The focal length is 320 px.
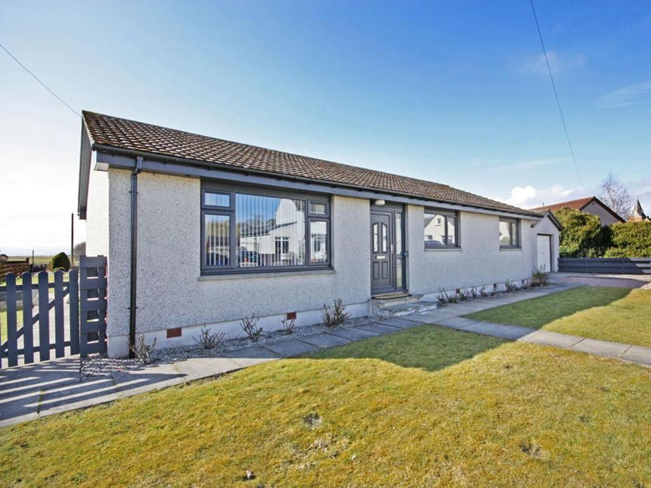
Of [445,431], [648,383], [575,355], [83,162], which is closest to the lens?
[445,431]

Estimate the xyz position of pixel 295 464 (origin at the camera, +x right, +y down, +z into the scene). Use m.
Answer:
(-0.25, 1.81, 2.62)

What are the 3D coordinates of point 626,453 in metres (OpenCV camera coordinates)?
(2.54, 1.77, 2.70)

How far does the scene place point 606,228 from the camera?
22938mm

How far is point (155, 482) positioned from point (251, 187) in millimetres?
5530

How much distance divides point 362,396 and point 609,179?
2256 inches

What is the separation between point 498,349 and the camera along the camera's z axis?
561 centimetres

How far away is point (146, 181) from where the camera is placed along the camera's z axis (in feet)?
18.9

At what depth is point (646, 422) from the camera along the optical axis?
3.18m

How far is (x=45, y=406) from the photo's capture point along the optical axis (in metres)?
3.75

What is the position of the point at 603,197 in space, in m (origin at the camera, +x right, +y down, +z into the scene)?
(39.23, -6.59, 45.12)

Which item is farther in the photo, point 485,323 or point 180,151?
point 485,323

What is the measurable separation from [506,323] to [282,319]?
210 inches

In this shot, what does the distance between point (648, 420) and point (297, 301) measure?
5849mm

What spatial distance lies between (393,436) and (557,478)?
126cm

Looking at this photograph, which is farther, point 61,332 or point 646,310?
point 646,310

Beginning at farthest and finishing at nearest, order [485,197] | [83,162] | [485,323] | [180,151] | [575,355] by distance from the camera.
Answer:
[485,197], [83,162], [485,323], [180,151], [575,355]

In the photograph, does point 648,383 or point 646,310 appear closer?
point 648,383

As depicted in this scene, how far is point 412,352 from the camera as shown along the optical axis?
5.51 metres

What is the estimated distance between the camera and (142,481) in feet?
7.98

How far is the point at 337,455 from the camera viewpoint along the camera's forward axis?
272 centimetres

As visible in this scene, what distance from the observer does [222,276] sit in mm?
6445

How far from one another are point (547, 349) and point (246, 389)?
5.12 metres
